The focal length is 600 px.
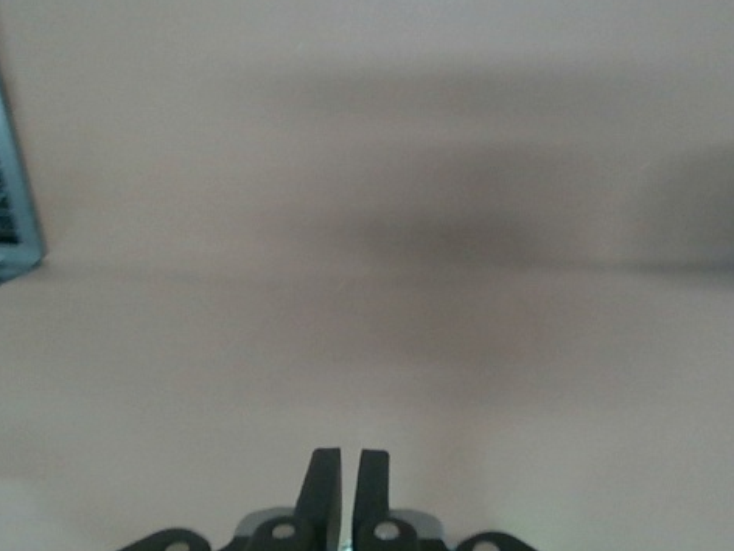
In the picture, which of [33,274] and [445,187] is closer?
[445,187]

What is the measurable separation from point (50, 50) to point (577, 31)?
0.38 metres

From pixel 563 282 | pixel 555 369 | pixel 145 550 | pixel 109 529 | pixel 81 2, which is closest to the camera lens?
pixel 145 550

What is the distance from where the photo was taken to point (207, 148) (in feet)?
1.53

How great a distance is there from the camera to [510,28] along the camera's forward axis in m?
0.41

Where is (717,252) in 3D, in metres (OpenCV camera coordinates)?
(0.278, -0.018, 0.463)

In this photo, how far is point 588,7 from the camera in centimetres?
39.3

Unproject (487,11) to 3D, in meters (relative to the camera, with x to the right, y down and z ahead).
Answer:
(0.082, -0.179, 0.401)

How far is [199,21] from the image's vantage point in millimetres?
423

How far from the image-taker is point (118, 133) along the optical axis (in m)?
0.47

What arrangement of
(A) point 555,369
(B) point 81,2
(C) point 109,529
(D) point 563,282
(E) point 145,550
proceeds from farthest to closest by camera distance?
(C) point 109,529 → (A) point 555,369 → (D) point 563,282 → (B) point 81,2 → (E) point 145,550

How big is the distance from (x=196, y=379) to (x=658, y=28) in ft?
1.56

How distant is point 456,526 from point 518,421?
0.15 m

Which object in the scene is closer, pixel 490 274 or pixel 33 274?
pixel 490 274

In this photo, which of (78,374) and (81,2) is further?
(78,374)

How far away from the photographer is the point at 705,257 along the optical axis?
46.5 cm

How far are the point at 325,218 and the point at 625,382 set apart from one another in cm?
30.1

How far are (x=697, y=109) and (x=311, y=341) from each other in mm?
356

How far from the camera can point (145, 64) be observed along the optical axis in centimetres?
44.1

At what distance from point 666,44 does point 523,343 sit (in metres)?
0.26

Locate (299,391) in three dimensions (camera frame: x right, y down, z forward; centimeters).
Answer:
(-6.2, 10.7, 56.3)

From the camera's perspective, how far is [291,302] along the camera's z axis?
520 mm

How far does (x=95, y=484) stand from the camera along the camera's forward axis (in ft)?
2.11
